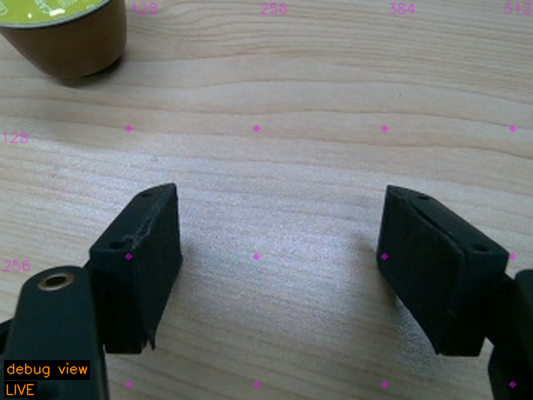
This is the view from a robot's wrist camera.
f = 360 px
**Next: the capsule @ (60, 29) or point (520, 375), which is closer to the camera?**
point (520, 375)

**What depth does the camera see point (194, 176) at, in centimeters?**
approx. 12.0 cm

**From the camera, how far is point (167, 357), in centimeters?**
approx. 9.3 cm

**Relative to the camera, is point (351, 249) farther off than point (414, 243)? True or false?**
true

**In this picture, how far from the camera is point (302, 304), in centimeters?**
approx. 10.2 cm

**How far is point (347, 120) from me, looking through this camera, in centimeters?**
approx. 13.5 cm

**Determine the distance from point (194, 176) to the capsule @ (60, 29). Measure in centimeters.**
approx. 5.9 cm

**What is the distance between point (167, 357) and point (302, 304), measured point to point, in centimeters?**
approx. 3.9 cm

